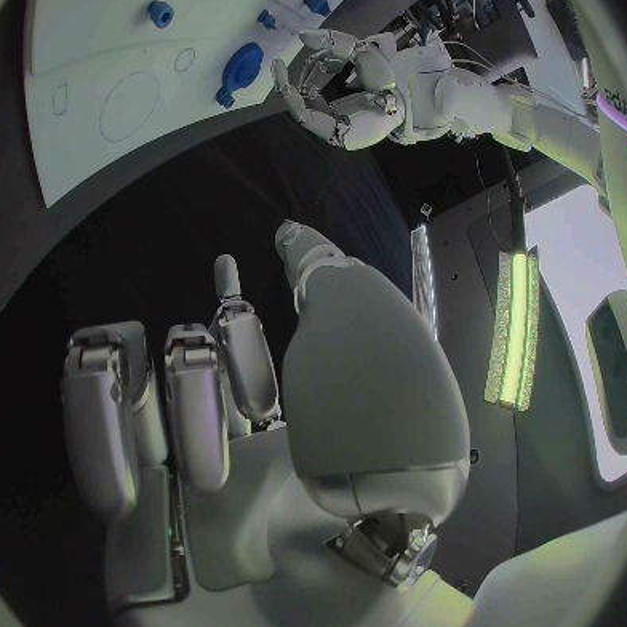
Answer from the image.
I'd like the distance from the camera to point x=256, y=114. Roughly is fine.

397 millimetres

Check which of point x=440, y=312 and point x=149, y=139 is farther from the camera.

point x=440, y=312

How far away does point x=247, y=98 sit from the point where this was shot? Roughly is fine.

289 millimetres

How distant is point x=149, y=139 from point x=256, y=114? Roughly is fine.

313 millimetres

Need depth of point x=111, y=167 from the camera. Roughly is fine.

149 millimetres

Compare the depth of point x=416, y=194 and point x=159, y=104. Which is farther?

point x=416, y=194

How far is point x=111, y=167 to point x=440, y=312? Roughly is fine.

2287 millimetres

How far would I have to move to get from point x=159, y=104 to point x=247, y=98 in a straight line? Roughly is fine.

202 millimetres

